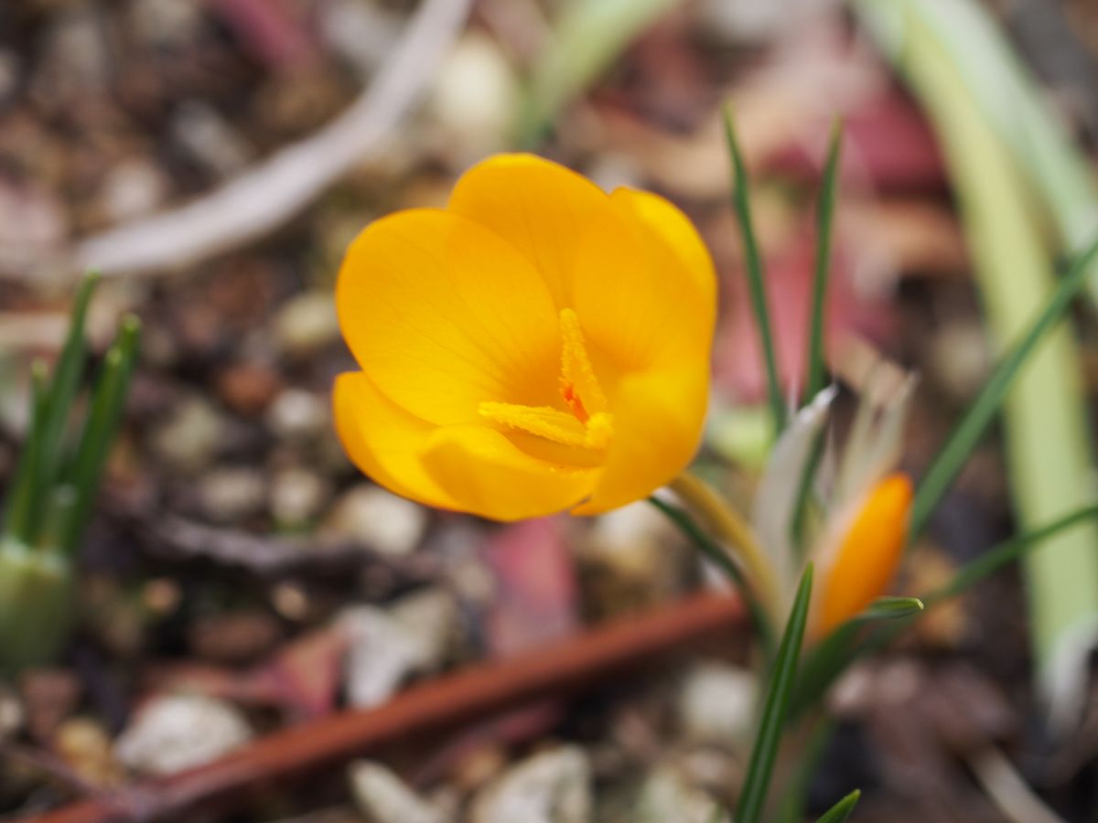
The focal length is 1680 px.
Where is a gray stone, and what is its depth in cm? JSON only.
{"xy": [180, 734], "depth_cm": 21.0}
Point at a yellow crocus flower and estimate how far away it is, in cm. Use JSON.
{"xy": [525, 346], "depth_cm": 17.2}
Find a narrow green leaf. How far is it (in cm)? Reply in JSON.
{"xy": [753, 271], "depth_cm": 18.6}
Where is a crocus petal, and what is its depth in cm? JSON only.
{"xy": [448, 316], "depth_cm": 17.0}
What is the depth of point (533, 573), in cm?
24.1
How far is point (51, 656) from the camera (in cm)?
21.6
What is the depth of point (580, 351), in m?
0.17
